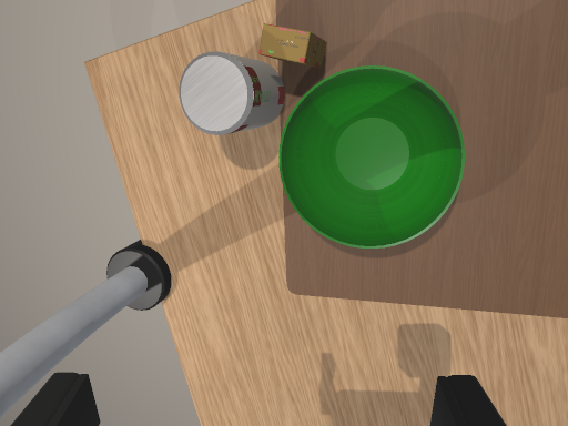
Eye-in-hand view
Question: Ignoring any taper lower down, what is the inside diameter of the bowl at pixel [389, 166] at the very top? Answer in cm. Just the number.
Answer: 17

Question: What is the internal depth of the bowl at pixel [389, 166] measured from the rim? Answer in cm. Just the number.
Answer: 6

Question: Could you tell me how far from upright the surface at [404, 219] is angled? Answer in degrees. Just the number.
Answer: 39

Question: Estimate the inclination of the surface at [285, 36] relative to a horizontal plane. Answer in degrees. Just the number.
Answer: 0

